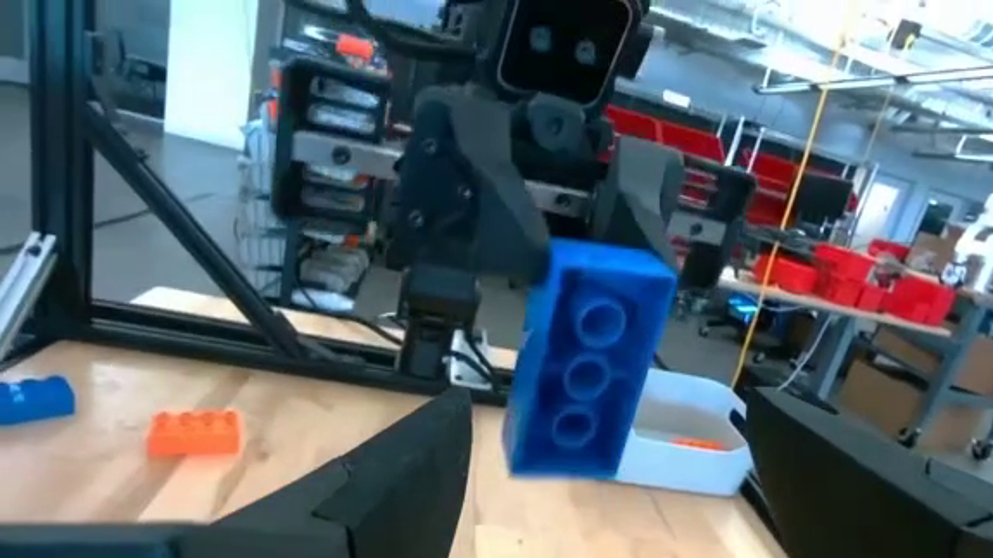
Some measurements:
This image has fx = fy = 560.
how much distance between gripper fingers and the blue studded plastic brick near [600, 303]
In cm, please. The gap is 3.9 centimetres.
